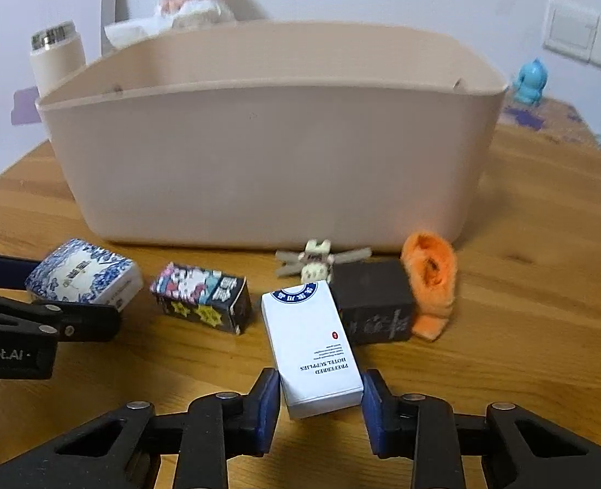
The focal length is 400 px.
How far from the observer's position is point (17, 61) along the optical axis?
743 millimetres

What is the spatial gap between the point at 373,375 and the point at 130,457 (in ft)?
0.260

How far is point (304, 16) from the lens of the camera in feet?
2.065

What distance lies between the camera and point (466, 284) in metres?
0.242

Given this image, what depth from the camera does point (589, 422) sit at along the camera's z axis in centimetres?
15.9

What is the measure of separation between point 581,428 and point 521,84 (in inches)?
20.77

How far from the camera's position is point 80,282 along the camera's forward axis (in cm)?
19.2

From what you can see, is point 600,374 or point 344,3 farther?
point 344,3

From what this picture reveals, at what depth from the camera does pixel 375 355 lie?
8.01 inches

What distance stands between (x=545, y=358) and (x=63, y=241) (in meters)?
0.354

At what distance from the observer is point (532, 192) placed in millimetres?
327

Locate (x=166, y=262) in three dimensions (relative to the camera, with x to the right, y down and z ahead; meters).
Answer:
(-0.090, 0.011, 0.266)

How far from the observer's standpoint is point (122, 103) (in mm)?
192

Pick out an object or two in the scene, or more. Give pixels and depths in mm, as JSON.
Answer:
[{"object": "tissue pack", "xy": [82, 277], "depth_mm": 196}, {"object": "white box", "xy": [314, 340], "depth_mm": 149}, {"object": "black box", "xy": [376, 304], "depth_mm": 190}, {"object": "orange cloth", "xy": [431, 280], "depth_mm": 210}, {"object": "wall socket", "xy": [592, 34], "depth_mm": 466}, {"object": "blue figurine", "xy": [532, 83], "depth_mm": 500}]

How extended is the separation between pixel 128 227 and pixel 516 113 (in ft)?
1.614

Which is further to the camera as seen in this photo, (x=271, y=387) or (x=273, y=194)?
(x=273, y=194)

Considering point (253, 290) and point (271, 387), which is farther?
point (253, 290)

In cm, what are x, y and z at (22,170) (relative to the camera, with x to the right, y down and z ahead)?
(-34.5, -10.1, 41.6)
